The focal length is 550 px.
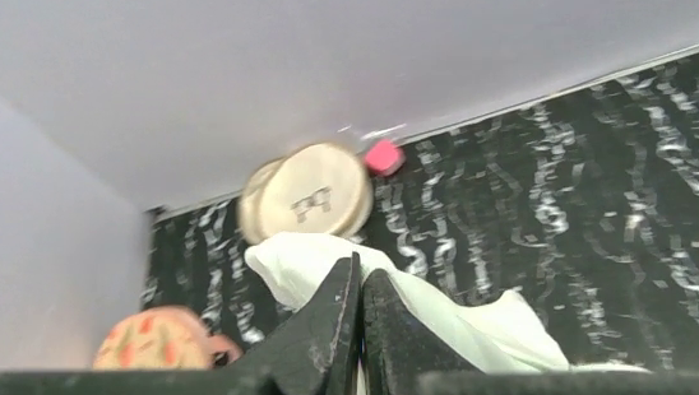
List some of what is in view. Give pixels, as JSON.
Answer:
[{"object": "pale cloth", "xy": [453, 321]}]

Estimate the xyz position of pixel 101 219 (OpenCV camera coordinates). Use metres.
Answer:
(-0.359, 0.032, 0.812)

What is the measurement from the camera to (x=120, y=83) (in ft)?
2.293

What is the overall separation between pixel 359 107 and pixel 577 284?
36.2 centimetres

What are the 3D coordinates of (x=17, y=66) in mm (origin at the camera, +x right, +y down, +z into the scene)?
(-396, -156, 668)

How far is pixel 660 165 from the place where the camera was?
0.615 meters

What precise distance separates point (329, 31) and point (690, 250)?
1.526ft

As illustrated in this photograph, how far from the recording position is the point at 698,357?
0.495 meters

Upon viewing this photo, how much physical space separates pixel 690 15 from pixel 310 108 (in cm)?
49.9

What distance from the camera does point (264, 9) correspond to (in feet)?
2.073

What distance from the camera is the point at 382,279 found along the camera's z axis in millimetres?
118

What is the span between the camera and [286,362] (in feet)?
0.250

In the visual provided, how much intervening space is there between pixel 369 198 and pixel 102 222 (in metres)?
0.395

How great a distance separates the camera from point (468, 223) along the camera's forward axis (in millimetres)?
664

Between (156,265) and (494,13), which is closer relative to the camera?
(494,13)

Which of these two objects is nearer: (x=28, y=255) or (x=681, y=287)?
(x=681, y=287)

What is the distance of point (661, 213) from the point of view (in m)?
0.583

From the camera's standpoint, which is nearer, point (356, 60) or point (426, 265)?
point (426, 265)
